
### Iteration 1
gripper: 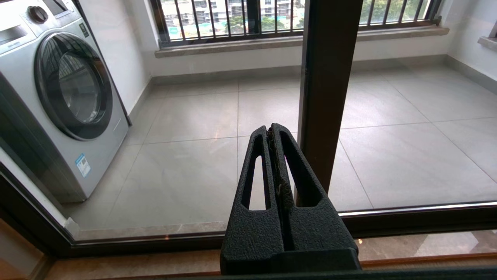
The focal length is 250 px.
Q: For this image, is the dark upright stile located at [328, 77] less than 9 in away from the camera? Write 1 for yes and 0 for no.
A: 0
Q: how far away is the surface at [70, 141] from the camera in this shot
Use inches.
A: 41.7 in

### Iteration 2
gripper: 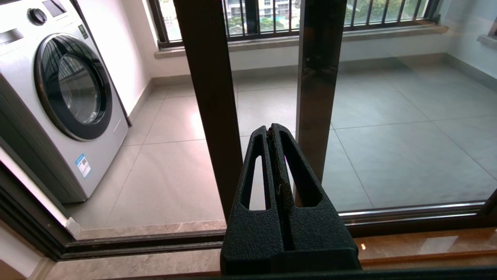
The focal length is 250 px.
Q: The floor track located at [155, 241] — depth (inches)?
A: 39.2 in
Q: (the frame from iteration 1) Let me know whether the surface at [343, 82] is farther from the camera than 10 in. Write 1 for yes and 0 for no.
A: 1

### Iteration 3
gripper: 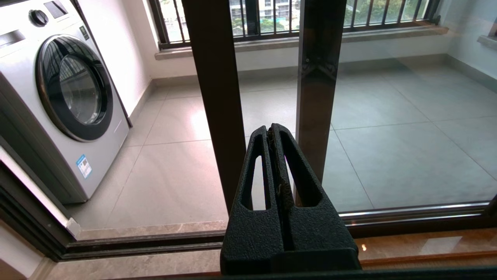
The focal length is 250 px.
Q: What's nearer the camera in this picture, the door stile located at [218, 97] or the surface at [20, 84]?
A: the door stile located at [218, 97]
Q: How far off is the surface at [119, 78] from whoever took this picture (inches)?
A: 60.7 in
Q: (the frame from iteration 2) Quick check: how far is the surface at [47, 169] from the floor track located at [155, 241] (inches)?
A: 23.0 in
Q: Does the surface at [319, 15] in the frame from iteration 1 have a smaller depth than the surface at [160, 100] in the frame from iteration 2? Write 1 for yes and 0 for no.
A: 1
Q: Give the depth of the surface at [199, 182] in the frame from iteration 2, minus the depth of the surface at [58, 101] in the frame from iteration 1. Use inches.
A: 11.4 in
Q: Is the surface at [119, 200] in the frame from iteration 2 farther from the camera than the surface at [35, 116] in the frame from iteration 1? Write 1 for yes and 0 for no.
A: 1
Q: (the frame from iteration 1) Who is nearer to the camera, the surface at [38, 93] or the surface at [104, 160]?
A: the surface at [38, 93]
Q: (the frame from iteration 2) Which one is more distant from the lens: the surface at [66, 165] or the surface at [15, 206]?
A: the surface at [66, 165]
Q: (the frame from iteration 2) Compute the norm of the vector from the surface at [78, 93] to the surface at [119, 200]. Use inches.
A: 20.9 in
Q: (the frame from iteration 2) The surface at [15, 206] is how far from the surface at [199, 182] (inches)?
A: 27.3 in
